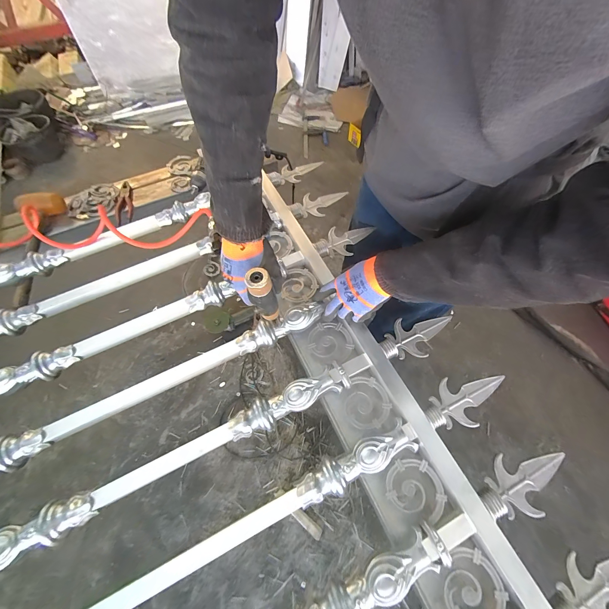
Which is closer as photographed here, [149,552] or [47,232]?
[47,232]

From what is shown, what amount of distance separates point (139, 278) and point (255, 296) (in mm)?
381

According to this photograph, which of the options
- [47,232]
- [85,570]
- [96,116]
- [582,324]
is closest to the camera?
[47,232]

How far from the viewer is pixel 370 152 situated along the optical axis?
490 millimetres

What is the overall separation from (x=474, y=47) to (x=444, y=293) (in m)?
0.260

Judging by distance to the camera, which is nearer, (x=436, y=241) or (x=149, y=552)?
(x=436, y=241)

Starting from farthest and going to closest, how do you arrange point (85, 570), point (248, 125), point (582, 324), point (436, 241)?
point (582, 324) → point (85, 570) → point (436, 241) → point (248, 125)

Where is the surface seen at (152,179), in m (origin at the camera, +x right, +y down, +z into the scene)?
(-0.479, -0.394, 0.882)

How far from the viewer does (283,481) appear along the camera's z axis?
100.1cm

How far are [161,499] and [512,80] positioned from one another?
1281 millimetres

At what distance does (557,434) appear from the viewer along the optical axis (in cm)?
103.7

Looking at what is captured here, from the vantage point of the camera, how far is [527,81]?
6.84 inches

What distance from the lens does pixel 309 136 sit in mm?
1913

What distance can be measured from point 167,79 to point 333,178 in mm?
1581

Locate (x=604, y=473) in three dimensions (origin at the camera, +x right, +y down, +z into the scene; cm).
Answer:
(108.0, 61.0, 100.8)

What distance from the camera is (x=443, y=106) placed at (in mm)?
262

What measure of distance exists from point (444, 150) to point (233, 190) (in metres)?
0.254

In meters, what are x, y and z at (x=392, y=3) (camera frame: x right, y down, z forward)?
(0.068, -0.231, 0.214)

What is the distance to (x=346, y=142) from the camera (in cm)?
184.6

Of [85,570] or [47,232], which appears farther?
[85,570]

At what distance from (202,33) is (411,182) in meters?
0.327

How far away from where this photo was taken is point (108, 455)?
3.586 feet

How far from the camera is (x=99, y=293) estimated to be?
2.035 ft
